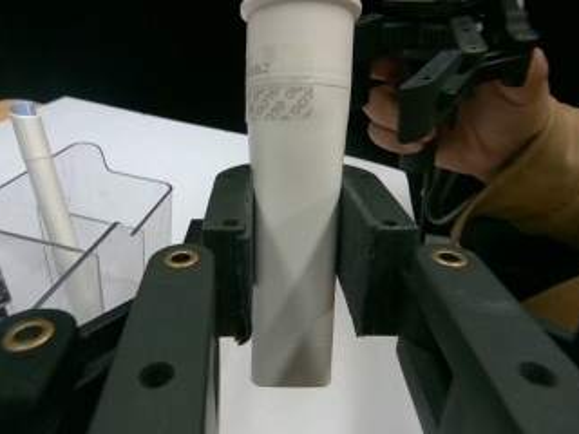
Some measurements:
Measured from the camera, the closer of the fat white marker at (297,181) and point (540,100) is the fat white marker at (297,181).
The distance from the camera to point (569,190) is 11.5 inches.
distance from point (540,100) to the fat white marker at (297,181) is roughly 8.3 inches
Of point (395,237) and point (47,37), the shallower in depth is point (395,237).
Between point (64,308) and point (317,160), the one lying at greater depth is point (64,308).
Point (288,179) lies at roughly 3.4 inches from the camera.
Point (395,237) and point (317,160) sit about 1.0 inches from each other.
